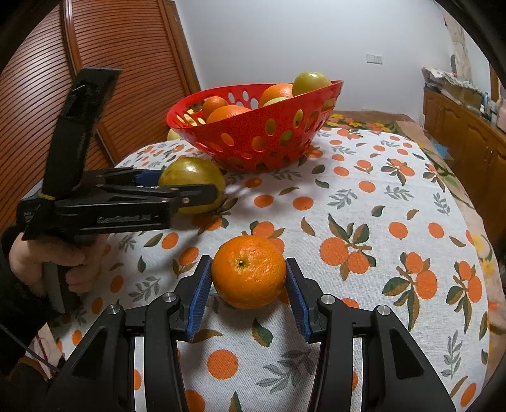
Set the gripper width for the orange at (x=248, y=269): how wide is it? 1.7 inches.
Not the pixel distance, the real one: how far is the orange at (x=248, y=269) from the orange-print cloth at (x=367, y=226)? 4.8 inches.
what is distance of the orange at (x=248, y=269) to the camera 3.9 inches.
Tell me how far into the scene the orange-print cloth at (x=367, y=226) sits, measured from the camera. 6.0 inches.
